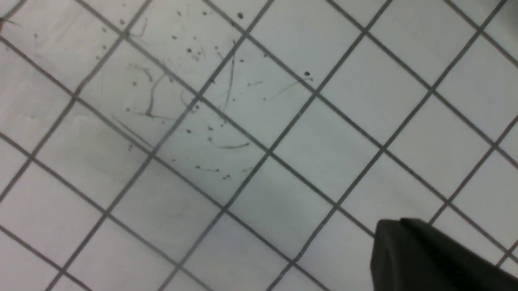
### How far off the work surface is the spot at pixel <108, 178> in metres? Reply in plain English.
Relative to the work surface, the height of the spot at pixel <108, 178> is 0.000 m.

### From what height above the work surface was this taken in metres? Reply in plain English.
The camera is 0.191 m above the work surface.

